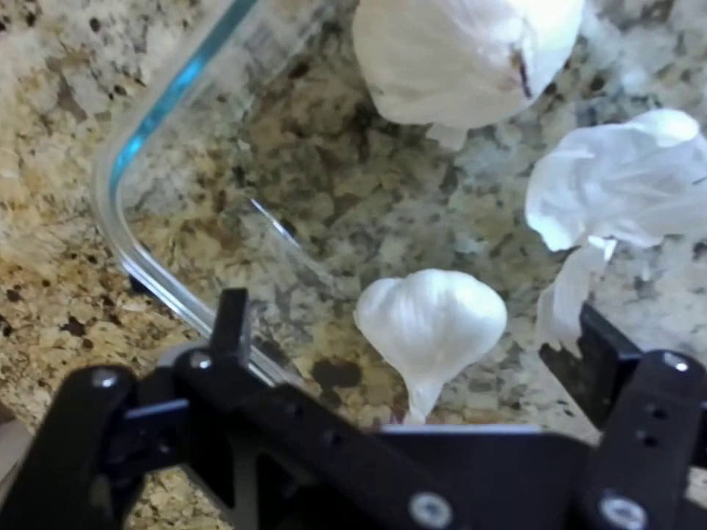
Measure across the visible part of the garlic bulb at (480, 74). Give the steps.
True span ≈ 5.3 cm
Opposite edges: (363, 74), (555, 74)
Apparent span = 555 - 363 = 192 px
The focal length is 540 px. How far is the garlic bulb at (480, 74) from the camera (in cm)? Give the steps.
Distance from the camera = focal length * true span / apparent span = 540 * 5.3 / 192 = 14.9 cm
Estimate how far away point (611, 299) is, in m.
0.210
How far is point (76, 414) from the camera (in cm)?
9.6
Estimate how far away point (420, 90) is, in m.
0.154
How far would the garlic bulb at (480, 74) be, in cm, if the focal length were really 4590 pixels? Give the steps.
Distance from the camera = focal length * true span / apparent span = 4590 * 5.3 / 192 = 126.7 cm
